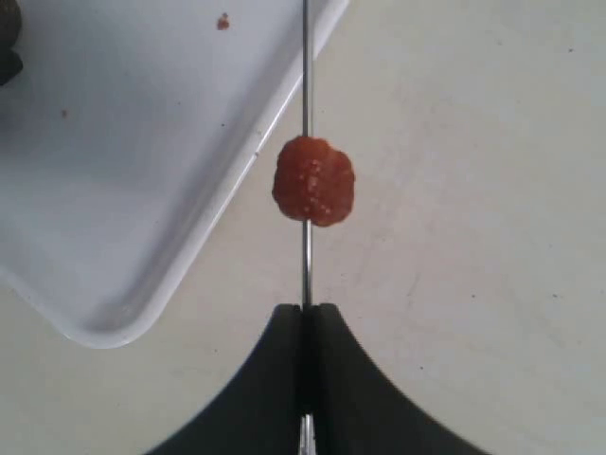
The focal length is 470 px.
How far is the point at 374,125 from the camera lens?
0.586 feet

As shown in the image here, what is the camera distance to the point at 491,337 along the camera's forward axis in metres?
0.166

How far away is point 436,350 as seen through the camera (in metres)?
0.171

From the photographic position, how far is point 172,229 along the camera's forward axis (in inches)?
7.74

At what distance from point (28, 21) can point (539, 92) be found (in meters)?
0.220

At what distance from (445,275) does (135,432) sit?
14.5cm

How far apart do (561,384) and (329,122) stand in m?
0.123

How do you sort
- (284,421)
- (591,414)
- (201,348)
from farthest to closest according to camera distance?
(201,348), (591,414), (284,421)

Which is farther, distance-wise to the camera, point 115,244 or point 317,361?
point 115,244

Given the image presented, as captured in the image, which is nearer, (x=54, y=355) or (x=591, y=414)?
(x=591, y=414)

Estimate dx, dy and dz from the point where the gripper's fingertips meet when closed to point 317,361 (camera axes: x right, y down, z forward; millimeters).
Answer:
(2, -3, -27)

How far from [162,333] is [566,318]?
15.5cm

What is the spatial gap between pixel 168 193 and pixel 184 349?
6.5 centimetres

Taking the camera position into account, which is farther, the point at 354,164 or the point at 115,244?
the point at 115,244

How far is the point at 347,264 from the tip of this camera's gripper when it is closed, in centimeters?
6.3

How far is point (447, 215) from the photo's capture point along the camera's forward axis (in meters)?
0.171

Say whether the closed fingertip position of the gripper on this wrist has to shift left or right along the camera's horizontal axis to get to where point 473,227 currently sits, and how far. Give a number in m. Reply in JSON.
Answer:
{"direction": "right", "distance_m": 0.060}

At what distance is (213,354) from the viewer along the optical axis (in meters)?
0.192

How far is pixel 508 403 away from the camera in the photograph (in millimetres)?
164

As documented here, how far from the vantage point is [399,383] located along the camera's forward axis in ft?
0.571

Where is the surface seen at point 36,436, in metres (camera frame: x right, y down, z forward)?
(-0.120, 0.103, 0.213)

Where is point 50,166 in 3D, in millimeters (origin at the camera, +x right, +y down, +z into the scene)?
(-113, -19, 213)

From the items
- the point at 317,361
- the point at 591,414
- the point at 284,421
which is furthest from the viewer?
the point at 591,414

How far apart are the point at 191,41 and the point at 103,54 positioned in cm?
4.2

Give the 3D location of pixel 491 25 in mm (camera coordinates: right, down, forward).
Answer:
(68, -66, 169)

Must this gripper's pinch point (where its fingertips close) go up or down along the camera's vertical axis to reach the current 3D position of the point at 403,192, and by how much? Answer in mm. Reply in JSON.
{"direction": "up", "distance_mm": 39}

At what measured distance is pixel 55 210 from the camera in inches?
8.35
